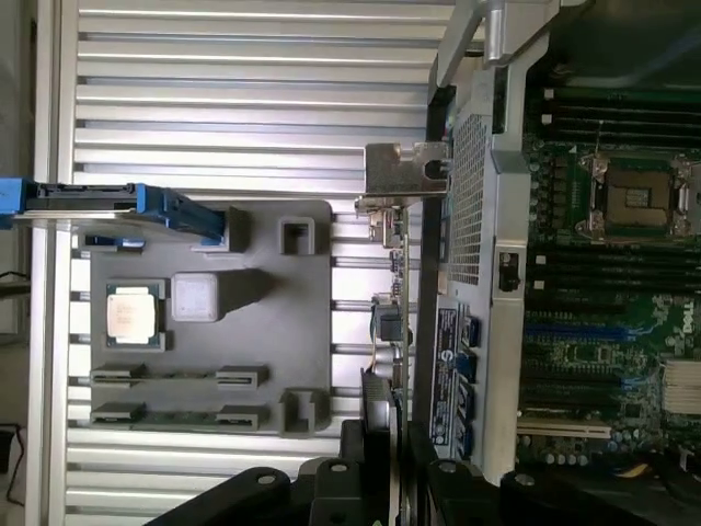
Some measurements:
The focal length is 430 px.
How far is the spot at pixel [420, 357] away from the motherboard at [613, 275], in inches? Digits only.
7.0
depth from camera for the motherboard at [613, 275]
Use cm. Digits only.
36.0
